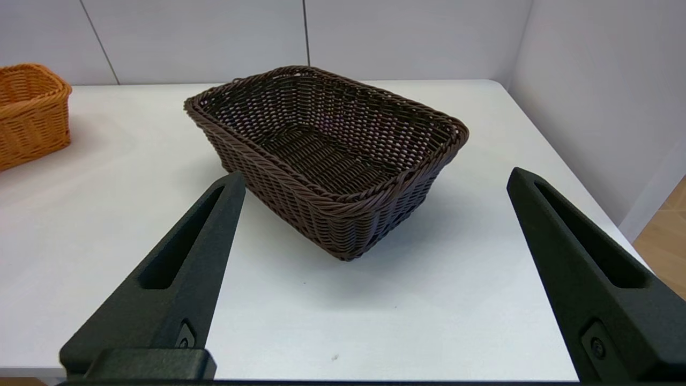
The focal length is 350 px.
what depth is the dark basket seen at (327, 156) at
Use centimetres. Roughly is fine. 54
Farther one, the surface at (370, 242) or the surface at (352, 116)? surface at (352, 116)
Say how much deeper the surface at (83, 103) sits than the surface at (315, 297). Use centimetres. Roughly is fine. 39
